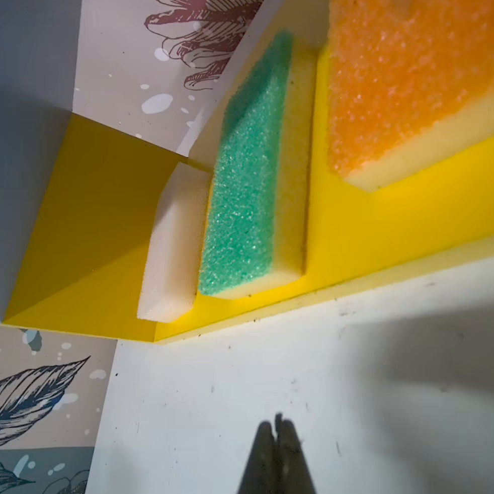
Operator: If a cord tied at the lens exactly reached the green sponge at (252, 259), would it be too short for the orange sponge at (474, 32)?
Robot: No
Operator: Which way should the wrist shift in the image, left or right, to go from hovering above the green sponge at (252, 259) to hovering above the orange sponge at (474, 32)?
Robot: Right
Operator: Suppose the green sponge at (252, 259) stays put and the orange sponge at (474, 32) is blown toward it. Would the orange sponge at (474, 32) drift to the right in the photo?
Robot: No
